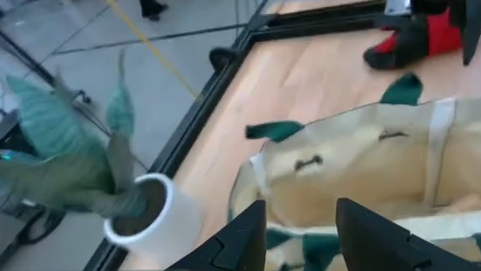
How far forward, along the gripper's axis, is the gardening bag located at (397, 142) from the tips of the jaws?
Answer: approximately 11.8 cm
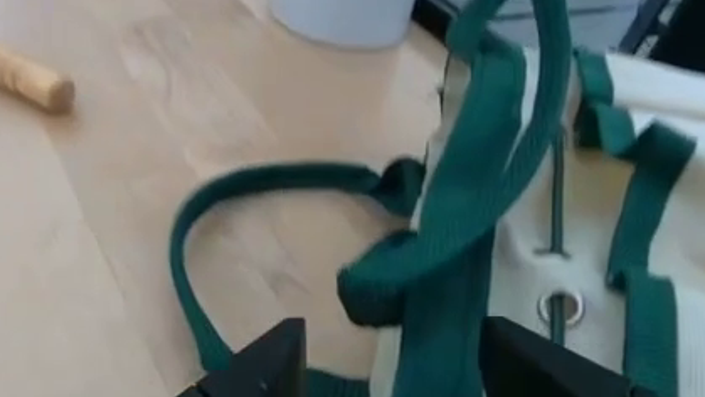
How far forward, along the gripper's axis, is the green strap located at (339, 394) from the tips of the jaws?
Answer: approximately 4.3 cm
